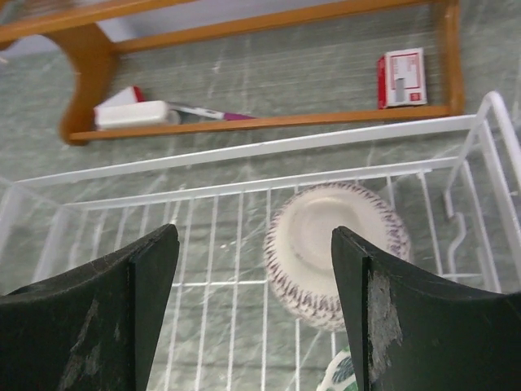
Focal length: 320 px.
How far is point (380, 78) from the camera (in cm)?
34.1
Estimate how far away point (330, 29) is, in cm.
41.7
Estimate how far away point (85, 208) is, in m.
0.35
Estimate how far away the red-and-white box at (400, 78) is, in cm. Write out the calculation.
Real span: about 4.5 cm
Edge pixels: (378, 80), (424, 76)
Apparent span = sqrt((424 - 378)^2 + (80 - 76)^2) = 46 px
Depth = focal length * real span / apparent span = 320 * 4.5 / 46 = 31.3 cm
